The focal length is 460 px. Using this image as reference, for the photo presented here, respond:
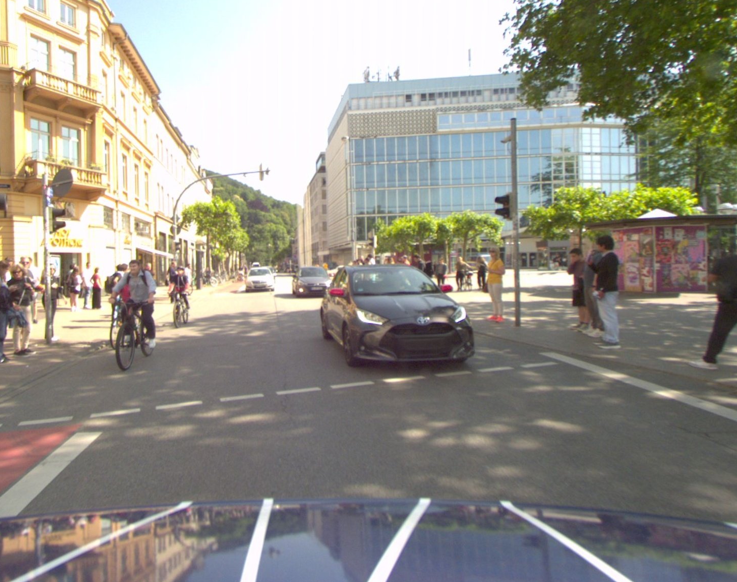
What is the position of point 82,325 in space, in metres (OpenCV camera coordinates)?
(-8.36, 1.04, 12.12)

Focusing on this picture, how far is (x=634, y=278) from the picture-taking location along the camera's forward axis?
20.5 m

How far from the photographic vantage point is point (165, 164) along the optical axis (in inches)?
1497

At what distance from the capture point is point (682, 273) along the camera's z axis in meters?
19.9

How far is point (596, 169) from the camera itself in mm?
79999

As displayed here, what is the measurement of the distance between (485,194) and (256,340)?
234 ft

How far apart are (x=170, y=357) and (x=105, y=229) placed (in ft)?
60.9

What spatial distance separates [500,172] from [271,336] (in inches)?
2874

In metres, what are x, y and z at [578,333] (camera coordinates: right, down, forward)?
(4.00, 0.83, 10.52)

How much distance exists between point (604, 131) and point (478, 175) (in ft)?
64.1

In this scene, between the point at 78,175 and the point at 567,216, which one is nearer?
the point at 78,175

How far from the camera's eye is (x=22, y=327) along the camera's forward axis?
718 centimetres

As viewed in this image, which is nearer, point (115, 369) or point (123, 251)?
point (115, 369)

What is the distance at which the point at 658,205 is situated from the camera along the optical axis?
24319 millimetres

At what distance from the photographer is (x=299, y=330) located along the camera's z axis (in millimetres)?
11305

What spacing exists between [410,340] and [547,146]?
258 ft

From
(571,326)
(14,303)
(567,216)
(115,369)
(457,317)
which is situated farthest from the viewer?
(567,216)

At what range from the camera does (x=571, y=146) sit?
81098mm

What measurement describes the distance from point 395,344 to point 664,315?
385 inches

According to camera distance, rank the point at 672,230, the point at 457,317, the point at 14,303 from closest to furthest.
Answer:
the point at 14,303 → the point at 457,317 → the point at 672,230

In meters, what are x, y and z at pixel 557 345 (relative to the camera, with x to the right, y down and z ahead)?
(3.19, 0.95, 9.28)

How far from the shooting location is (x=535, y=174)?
3062 inches

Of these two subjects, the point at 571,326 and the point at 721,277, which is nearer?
the point at 721,277
